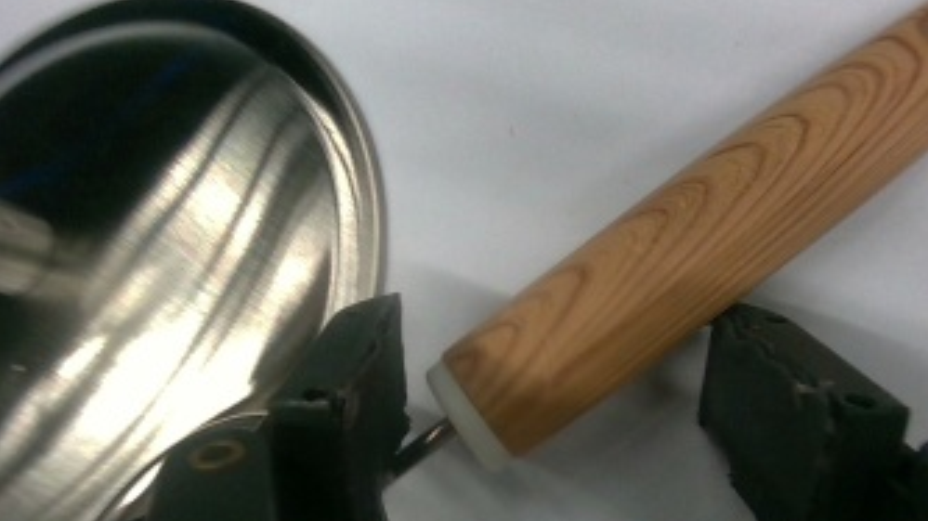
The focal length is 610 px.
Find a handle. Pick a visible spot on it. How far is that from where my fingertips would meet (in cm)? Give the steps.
Where the fingertips would meet: at (542, 352), depth: about 11.2 cm
Handle: at (753, 201), depth: about 9.8 cm
Forward = object depth - fingertip depth = 9.8 - 11.2 = -1.4 cm
Right of the fingertips: about 3.3 cm
Down from the fingertips: about -2.5 cm
Straight-line distance = sqrt(forward^2 + right^2 + down^2) = sqrt((-1.4)^2 + 3.3^2 + (-2.5)^2) = 4.4 cm
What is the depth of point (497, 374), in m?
0.101
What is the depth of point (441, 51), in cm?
13.3
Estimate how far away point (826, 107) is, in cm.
10.0
